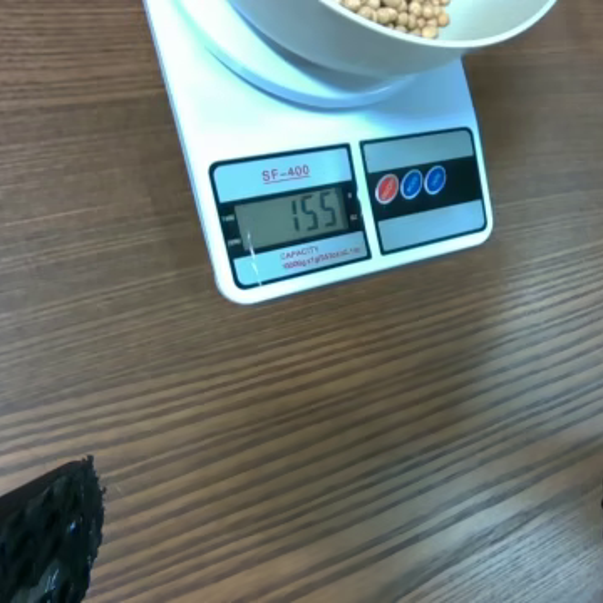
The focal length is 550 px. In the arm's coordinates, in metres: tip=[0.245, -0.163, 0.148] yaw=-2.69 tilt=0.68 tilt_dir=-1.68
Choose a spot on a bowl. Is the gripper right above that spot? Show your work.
Bowl: pixel (310, 25)
Spot straight below the gripper: (220, 413)
Error right in the picture ≈ 0.012 m
Error up in the picture ≈ 0.137 m
Picture right, in the arm's axes = (cos(yaw), sin(yaw)) = (cos(-2.69), sin(-2.69)) = (-0.900, -0.436)
Picture up, in the arm's axes = (-sin(yaw), cos(yaw)) = (0.436, -0.900)
Move = error right * picture right + error up * picture up = 0.012 * (-0.900, -0.436) + 0.137 * (0.436, -0.900) = (0.049, -0.129) m
Target = tip + move = (0.245, -0.163) + (0.049, -0.129) = (0.294, -0.292) m
Distance to move = sqrt(0.049^2 + (-0.129)^2) = 0.138 m
Lined up (within 0.02 m)? 0.138 >= 0.02, so no
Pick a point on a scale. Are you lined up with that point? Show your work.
Scale: pixel (337, 161)
Spot straight below the gripper: (220, 413)
Error right in the picture ≈ 0.045 m
Error up in the picture ≈ 0.116 m
Picture right, in the arm's axes = (cos(yaw), sin(yaw)) = (cos(-2.69), sin(-2.69)) = (-0.900, -0.436)
Picture up, in the arm's axes = (-sin(yaw), cos(yaw)) = (0.436, -0.900)
Move = error right * picture right + error up * picture up = 0.045 * (-0.900, -0.436) + 0.116 * (0.436, -0.900) = (0.010, -0.124) m
Target = tip + move = (0.245, -0.163) + (0.010, -0.124) = (0.255, -0.287) m
Distance to move = sqrt(0.010^2 + (-0.124)^2) = 0.124 m
Lined up (within 0.02 m)? 0.124 >= 0.02, so no
